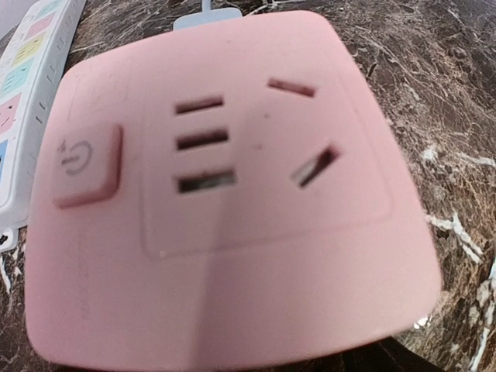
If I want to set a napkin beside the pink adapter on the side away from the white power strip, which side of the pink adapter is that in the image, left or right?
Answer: right
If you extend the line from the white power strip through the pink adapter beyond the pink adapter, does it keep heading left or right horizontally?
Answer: right
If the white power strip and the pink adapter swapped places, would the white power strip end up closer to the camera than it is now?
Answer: yes
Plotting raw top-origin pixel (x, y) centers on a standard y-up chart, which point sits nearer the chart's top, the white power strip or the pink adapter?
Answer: the pink adapter
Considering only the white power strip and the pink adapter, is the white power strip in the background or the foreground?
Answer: the background
